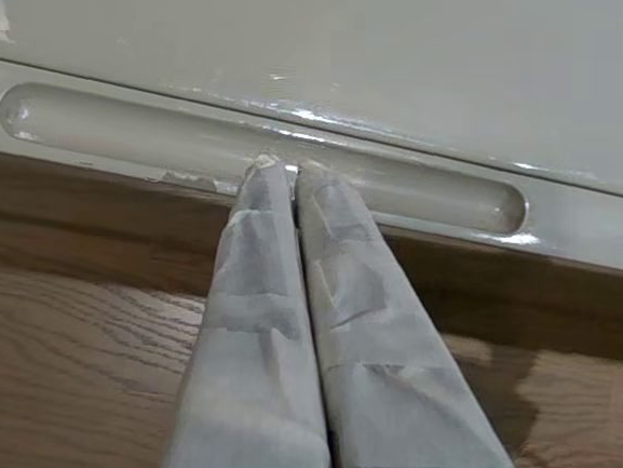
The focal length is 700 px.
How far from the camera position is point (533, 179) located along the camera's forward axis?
0.188m

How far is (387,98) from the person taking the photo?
0.587 ft

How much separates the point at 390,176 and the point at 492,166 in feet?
0.088

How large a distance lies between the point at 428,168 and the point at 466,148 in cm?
1.1

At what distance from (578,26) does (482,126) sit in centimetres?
3.7

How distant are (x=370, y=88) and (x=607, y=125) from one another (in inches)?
2.51

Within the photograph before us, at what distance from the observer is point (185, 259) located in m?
0.763

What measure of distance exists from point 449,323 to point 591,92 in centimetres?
69.8

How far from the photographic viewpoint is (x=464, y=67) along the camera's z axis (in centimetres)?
18.4

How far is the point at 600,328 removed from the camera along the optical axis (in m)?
0.945

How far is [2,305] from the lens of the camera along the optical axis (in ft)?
2.285

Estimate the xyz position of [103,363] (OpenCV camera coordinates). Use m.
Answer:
(-0.222, 0.138, 0.729)

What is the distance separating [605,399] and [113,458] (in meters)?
0.618

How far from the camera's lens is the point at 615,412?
95.1cm

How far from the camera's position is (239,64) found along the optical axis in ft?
0.572

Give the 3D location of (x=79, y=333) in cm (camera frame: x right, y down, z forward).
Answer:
(-24.6, 10.5, 72.2)

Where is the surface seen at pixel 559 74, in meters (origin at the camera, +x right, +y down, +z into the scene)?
(0.063, -0.041, 0.189)

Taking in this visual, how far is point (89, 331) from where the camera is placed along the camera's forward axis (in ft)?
2.380
